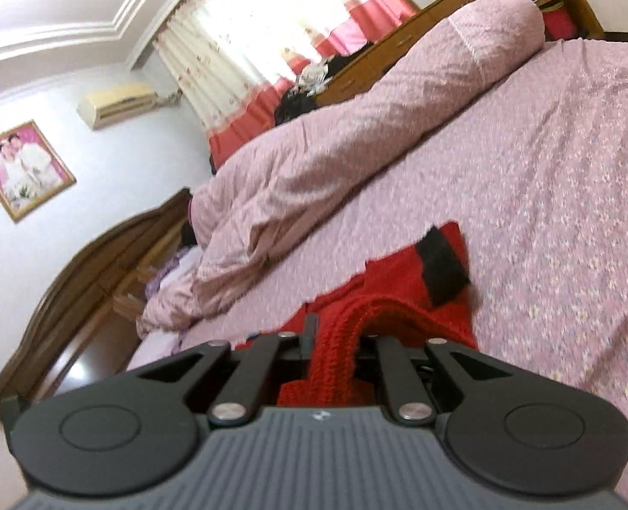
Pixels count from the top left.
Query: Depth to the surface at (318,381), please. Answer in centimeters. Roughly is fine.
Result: approx. 9 cm
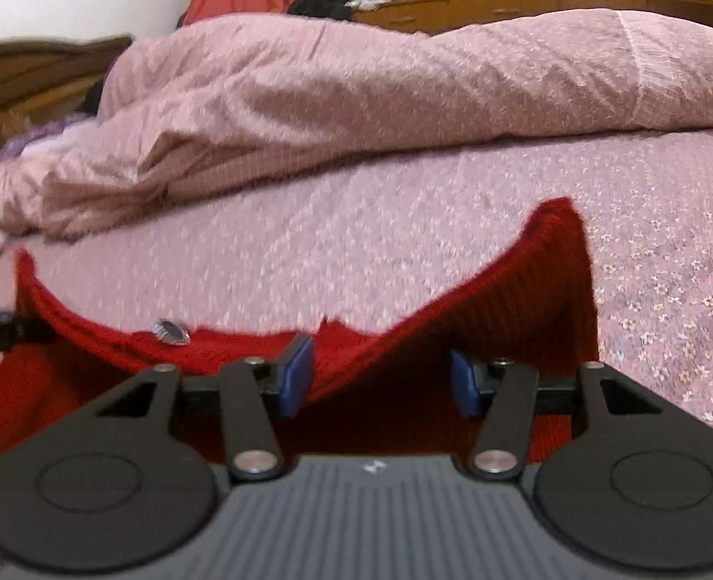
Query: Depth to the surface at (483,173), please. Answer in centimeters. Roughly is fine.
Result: approx. 46 cm
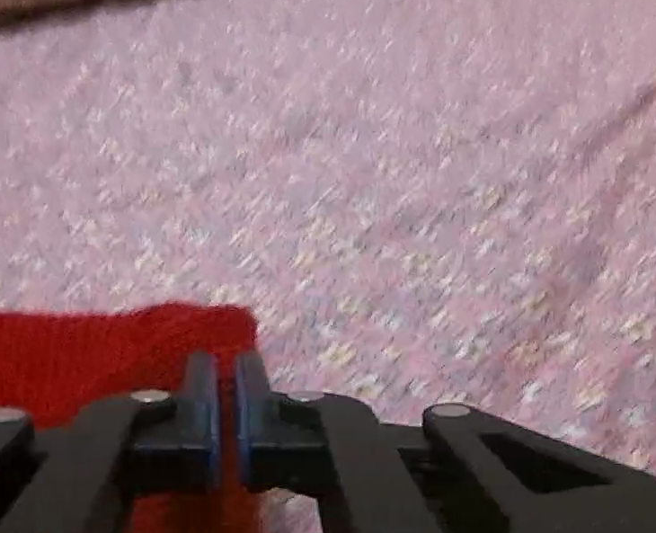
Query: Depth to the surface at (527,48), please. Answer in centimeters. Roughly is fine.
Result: approx. 39 cm
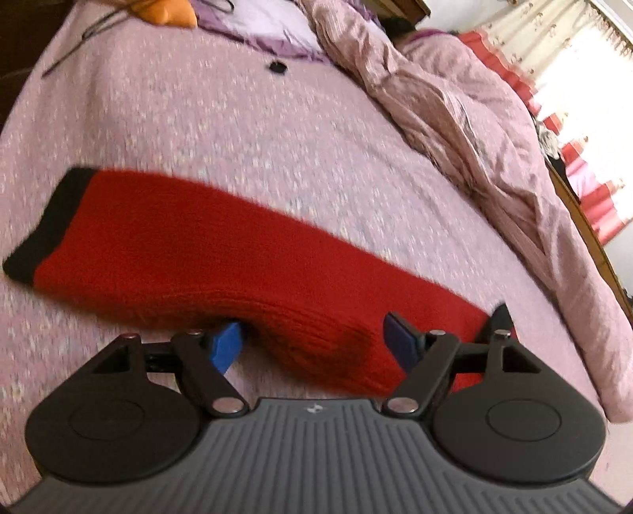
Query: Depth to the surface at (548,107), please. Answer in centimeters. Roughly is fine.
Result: approx. 178 cm
